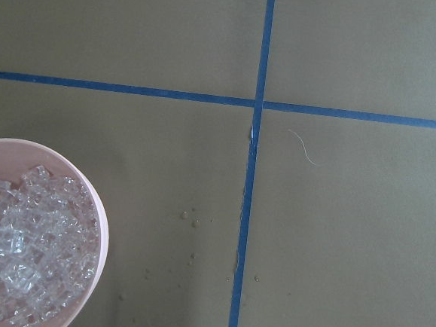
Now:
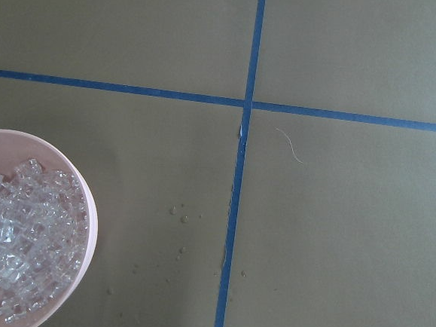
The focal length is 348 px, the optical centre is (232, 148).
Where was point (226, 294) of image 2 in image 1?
[239, 299]
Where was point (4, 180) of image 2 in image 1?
[11, 187]
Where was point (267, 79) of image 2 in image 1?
[278, 78]
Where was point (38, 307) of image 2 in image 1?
[51, 316]
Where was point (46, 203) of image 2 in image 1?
[55, 211]
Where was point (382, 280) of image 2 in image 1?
[397, 284]
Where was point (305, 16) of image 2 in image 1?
[317, 10]
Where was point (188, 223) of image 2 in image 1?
[200, 227]
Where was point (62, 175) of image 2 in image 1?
[70, 182]
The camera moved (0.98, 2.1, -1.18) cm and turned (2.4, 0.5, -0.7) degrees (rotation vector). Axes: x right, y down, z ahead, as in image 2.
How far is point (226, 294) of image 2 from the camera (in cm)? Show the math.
Same point in image 1: (239, 299)
Lens distortion: small
With the camera's turn undone = (239, 299) rotated by (-2.4, -0.5, 0.7) degrees = (234, 317)
Disparity in y = 317 − 294 = 23 px
Pixels from centre = 317 − 148 = 169 px
Depth = (focal length × move down − pixels from centre × move ahead) / disparity = (348 × 2.1 − 169 × (-1.18)) / 23 = (730.8 − (-199.42)) / 23 = 930.22 / 23 = 40.4 cm
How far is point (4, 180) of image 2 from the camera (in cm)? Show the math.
Same point in image 1: (11, 187)
Lens distortion: small
With the camera's turn undone = (11, 187) rotated by (-2.4, -0.5, 0.7) degrees = (5, 199)
Disparity in y = 199 − 180 = 19 px
Pixels from centre = 199 − 148 = 51 px
Depth = (focal length × move down − pixels from centre × move ahead) / disparity = (348 × 2.1 − 51 × (-1.18)) / 19 = (730.8 − (-60.18)) / 19 = 790.98 / 19 = 41.6 cm
